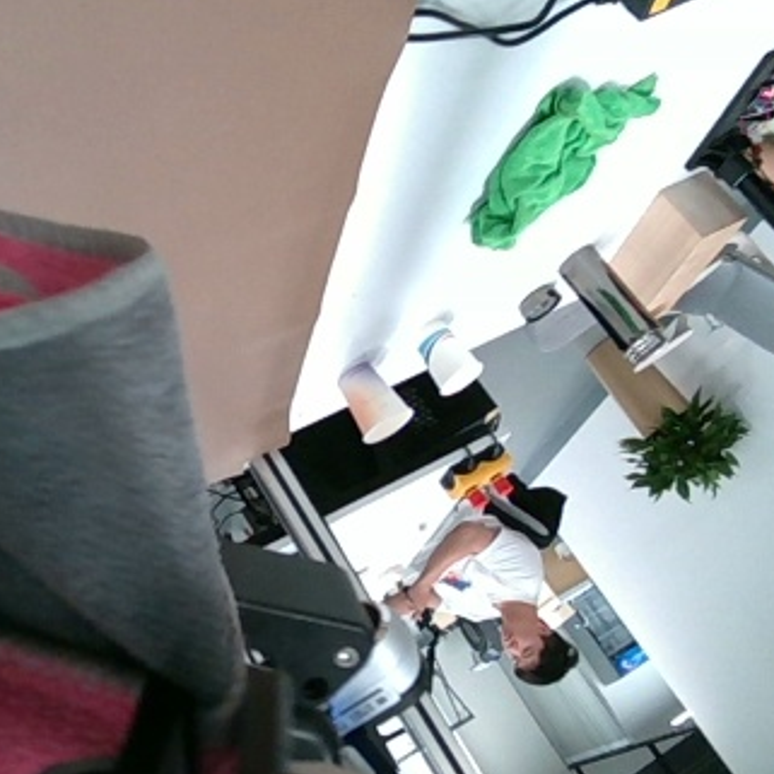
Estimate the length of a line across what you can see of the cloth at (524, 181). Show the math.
Real size ≈ 20.0 cm
Edges: (473, 235), (617, 86)
Size in the image = √((617 - 473)² + (235 - 86)²) = 207 px
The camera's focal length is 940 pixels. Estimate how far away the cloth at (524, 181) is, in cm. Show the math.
Distance from the camera = focal length · real size / size in the image = 940 · 20.0 / 207 = 90.8 cm
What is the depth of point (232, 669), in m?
0.155
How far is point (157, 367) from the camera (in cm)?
14.1
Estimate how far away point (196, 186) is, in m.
0.695
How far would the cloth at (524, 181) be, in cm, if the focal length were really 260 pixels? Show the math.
Distance from the camera = focal length · real size / size in the image = 260 · 20.0 / 207 = 25.1 cm
